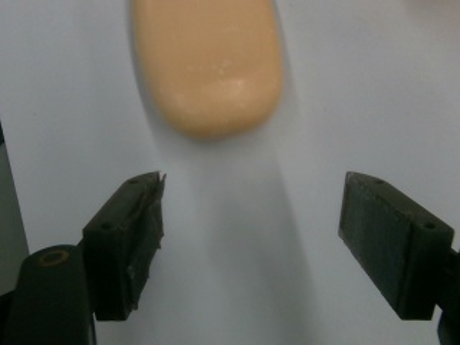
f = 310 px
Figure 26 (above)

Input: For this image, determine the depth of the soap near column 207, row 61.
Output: Approx. 11.4 centimetres.
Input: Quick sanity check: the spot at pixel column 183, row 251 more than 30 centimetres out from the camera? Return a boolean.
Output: False
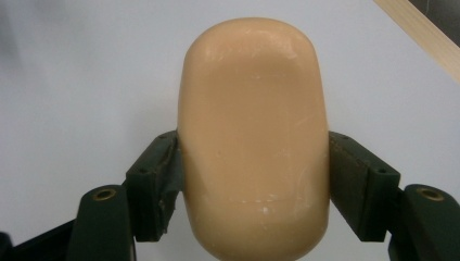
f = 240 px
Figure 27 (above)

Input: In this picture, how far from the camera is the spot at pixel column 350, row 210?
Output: Approx. 7.7 centimetres.
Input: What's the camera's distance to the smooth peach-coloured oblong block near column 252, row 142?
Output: Approx. 8.0 centimetres.
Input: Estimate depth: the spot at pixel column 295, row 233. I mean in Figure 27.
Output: Approx. 7.8 centimetres.
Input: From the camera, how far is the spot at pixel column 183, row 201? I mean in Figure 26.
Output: Approx. 14.4 centimetres.
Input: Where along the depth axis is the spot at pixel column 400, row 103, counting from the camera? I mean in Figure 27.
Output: Approx. 25.1 centimetres.
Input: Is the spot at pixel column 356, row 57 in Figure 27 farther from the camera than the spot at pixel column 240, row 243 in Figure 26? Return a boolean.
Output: True
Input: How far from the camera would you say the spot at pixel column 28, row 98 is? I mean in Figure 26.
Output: Approx. 14.1 centimetres.
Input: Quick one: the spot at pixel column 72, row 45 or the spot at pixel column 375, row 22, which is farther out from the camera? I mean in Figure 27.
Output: The spot at pixel column 375, row 22.
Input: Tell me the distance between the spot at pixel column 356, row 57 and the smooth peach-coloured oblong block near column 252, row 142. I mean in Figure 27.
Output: Approx. 25.0 centimetres.
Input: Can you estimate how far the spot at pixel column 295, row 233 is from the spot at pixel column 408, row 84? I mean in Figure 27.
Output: Approx. 27.2 centimetres.
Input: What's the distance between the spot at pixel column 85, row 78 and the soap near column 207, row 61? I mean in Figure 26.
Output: Approx. 6.6 centimetres.
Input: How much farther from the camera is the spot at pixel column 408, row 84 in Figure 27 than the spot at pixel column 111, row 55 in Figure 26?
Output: 11.8 centimetres.
